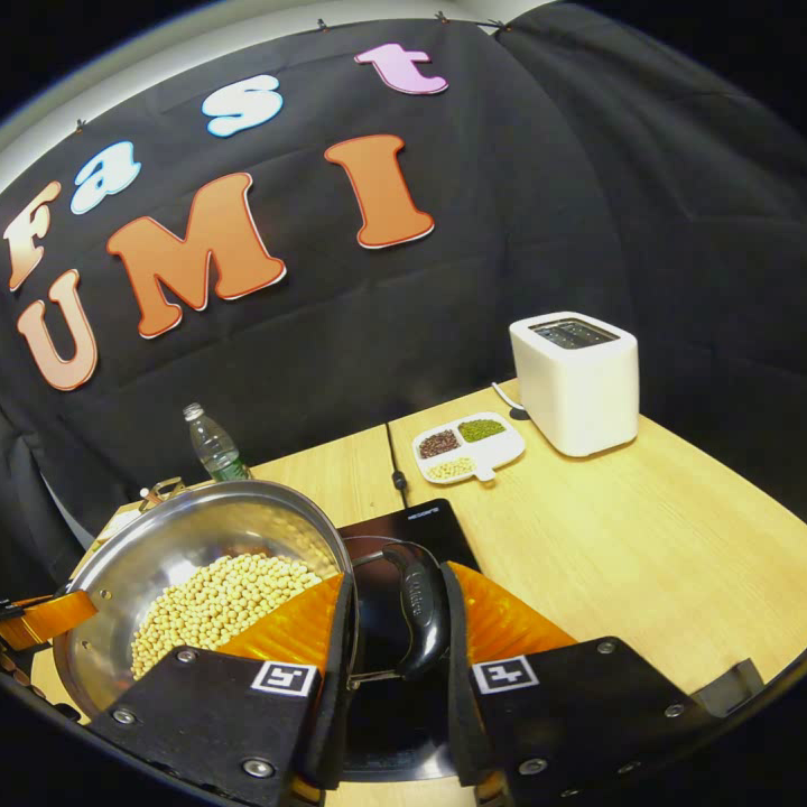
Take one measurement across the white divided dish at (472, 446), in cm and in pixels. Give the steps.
Real size ≈ 16.8 cm
Edge pixels: (419, 469), (519, 434)
Size in pixels = sqrt((519 - 419)^2 + (469 - 434)^2) = 106 px
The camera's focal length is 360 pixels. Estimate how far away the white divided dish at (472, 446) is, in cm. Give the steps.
Distance from the camera = focal length * real size / size in pixels = 360 * 16.8 / 106 = 57.1 cm
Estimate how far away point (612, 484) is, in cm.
36.4
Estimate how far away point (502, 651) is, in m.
0.073
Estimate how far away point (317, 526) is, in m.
0.194
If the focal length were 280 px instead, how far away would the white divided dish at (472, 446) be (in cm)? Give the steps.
Distance from the camera = focal length * real size / size in pixels = 280 * 16.8 / 106 = 44.4 cm
